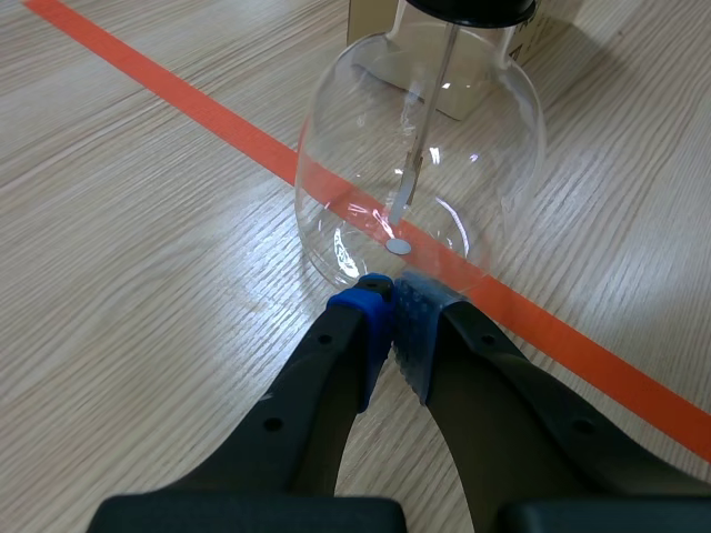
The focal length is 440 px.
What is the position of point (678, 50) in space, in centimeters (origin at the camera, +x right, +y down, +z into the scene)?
(25.3, -17.9, 34.3)

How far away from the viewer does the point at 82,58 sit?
27.2cm

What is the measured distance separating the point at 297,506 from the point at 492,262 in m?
0.187

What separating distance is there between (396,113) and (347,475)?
0.412 ft

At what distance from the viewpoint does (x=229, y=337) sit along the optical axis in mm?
181

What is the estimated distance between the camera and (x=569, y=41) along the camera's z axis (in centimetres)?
33.4

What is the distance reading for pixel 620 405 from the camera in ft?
0.591

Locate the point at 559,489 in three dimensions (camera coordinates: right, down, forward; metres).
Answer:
(0.030, 0.032, 0.064)

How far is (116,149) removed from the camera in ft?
0.760

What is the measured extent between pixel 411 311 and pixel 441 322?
0.013 meters

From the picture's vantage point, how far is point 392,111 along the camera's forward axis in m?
0.137

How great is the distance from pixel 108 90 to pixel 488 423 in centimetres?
28.1

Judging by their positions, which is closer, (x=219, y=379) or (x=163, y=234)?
(x=219, y=379)

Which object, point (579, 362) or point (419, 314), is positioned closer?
point (419, 314)

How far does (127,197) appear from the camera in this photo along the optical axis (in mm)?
215

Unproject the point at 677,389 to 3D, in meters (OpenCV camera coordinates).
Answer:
(0.137, 0.049, 0.186)

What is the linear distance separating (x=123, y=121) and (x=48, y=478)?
0.185 metres

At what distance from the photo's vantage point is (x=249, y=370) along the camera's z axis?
0.571 ft

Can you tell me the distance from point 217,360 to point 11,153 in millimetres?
164

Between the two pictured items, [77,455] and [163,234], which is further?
[163,234]

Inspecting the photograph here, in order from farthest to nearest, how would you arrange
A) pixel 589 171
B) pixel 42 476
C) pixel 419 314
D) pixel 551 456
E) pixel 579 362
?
pixel 589 171 → pixel 579 362 → pixel 42 476 → pixel 419 314 → pixel 551 456

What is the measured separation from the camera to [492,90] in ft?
0.433

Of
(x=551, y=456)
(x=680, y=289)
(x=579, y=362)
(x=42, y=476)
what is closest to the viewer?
(x=551, y=456)
